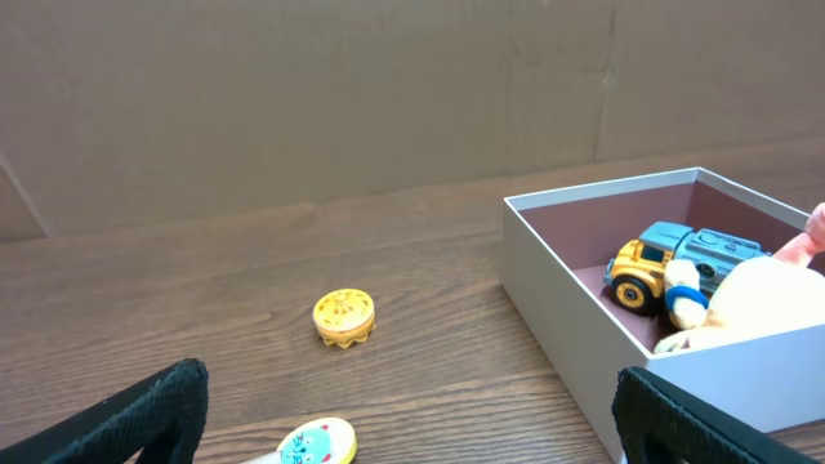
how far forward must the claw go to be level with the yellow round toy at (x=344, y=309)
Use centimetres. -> 21.4 centimetres from the fingertips.
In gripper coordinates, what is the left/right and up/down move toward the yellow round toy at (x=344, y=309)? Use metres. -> Shift 0.057 metres to the left and 0.138 metres down.
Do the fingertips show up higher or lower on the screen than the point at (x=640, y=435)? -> In the frame, the fingertips appear higher than the point at (x=640, y=435).
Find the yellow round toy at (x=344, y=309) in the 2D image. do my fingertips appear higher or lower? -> The fingertips are lower in the 2D image.
